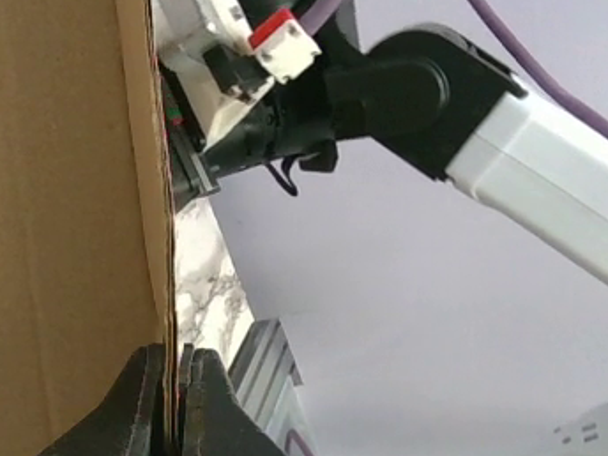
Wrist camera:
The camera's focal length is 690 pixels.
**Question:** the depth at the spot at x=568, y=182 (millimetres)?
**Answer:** roughly 345 millimeters

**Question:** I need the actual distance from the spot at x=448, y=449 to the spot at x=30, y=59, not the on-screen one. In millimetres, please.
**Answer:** roughly 760 millimeters

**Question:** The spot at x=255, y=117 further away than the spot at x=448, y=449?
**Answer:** no

